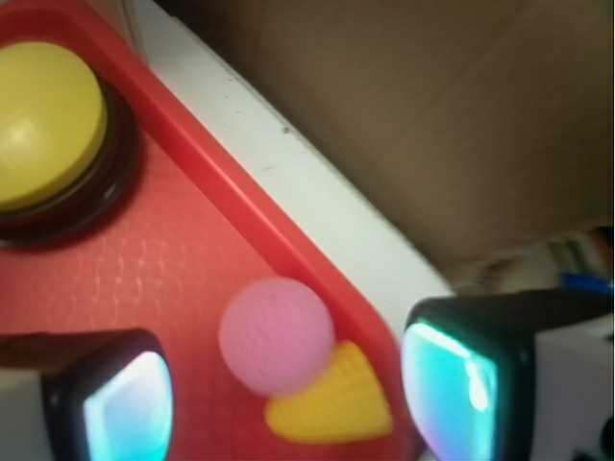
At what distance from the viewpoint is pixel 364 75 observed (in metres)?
0.134

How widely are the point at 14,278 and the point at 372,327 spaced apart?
13.9 centimetres

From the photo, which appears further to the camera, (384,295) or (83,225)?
(384,295)

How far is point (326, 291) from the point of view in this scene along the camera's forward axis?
0.124 m

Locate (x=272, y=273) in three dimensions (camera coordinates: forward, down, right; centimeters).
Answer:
(13.7, 1.6, -0.8)

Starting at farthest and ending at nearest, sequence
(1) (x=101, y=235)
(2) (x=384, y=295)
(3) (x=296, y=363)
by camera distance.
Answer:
(2) (x=384, y=295) > (1) (x=101, y=235) > (3) (x=296, y=363)

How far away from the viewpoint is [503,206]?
0.422ft

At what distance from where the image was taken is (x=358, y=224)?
160 mm

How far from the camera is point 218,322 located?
127 mm

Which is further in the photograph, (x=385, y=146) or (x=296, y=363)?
(x=385, y=146)

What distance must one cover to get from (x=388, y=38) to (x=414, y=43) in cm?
1.1

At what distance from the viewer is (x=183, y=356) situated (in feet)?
0.396

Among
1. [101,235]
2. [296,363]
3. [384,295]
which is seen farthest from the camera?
[384,295]

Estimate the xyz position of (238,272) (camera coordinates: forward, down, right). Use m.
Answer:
(0.134, 0.016, -0.023)

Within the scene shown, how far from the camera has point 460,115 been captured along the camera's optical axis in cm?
11.8

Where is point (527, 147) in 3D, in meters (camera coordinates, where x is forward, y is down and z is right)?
(0.108, -0.032, 0.085)

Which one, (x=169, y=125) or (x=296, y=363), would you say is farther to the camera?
(x=169, y=125)

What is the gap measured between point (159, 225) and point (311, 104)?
0.314 ft

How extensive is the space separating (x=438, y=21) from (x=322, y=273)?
3.90 inches

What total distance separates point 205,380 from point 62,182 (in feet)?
0.291

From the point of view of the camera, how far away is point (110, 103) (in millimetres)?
123

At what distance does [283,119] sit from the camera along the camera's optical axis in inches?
6.56

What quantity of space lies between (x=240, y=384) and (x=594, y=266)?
7.32 inches
